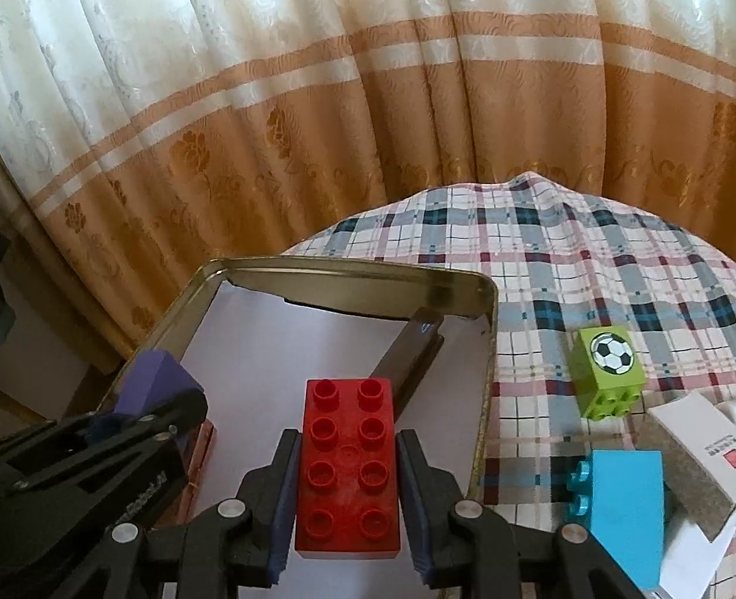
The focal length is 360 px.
How far is the tin tray at (x=486, y=412) from me, looking through this camera? Answer: 130 millimetres
Give me the range from the camera to the red brick at (x=348, y=470). Answer: 102 millimetres
Please determine how far apart the red brick at (x=348, y=470) and the tin tray at (x=486, y=412) are. Answer: 60 millimetres
